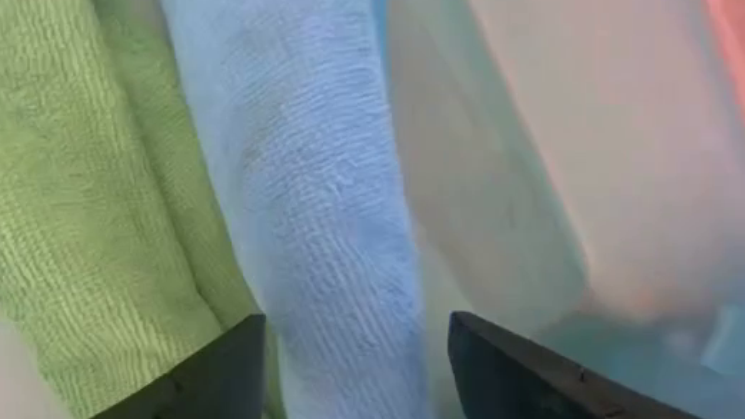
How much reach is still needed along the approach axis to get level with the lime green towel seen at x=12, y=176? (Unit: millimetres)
~21mm

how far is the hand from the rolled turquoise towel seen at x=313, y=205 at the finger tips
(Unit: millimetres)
~31mm

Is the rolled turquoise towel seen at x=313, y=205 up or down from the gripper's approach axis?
up

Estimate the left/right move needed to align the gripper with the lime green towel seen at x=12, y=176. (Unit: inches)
3.4in to the left

